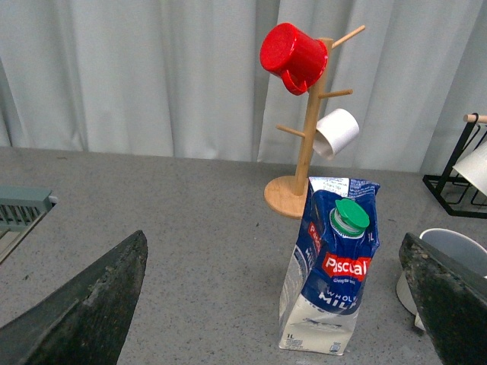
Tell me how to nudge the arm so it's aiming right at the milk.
Right by 59 millimeters, down by 115 millimeters.

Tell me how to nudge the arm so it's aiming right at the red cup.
Right by 54 millimeters, up by 30 millimeters.

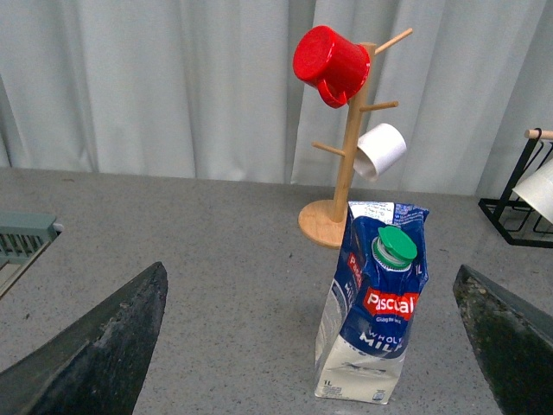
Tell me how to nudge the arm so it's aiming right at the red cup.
Right by 51 millimeters, up by 29 millimeters.

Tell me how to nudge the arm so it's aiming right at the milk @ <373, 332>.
Right by 62 millimeters, down by 136 millimeters.

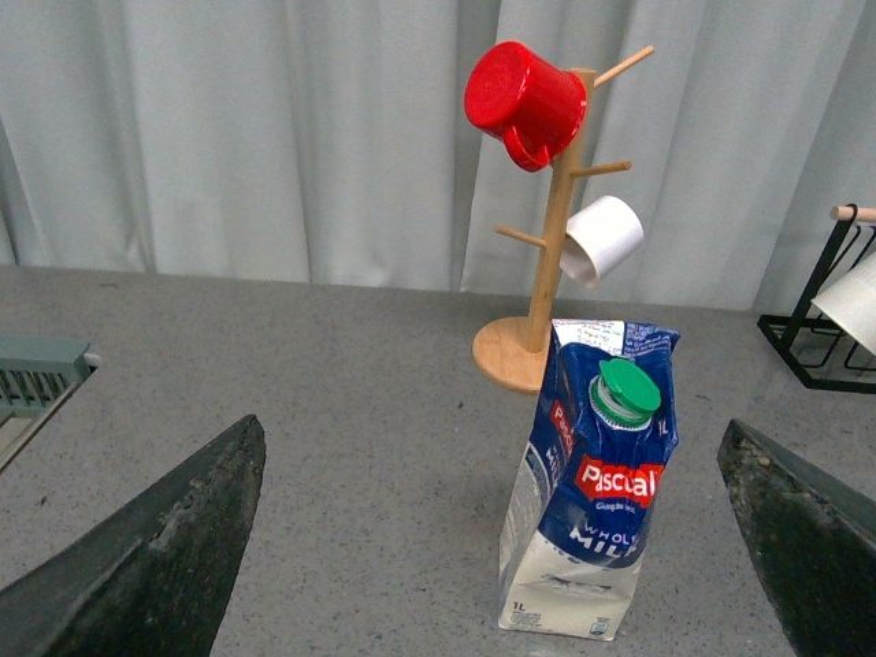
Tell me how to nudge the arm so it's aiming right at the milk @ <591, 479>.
Right by 60 millimeters, down by 113 millimeters.

